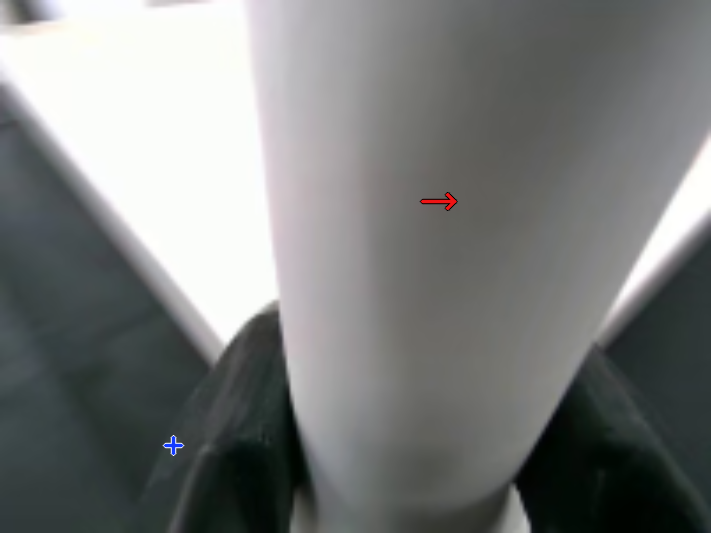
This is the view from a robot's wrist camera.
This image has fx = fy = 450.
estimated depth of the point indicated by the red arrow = 4.3 centimetres
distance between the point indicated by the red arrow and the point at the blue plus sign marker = 4.5 centimetres
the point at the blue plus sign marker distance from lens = 5.6 centimetres
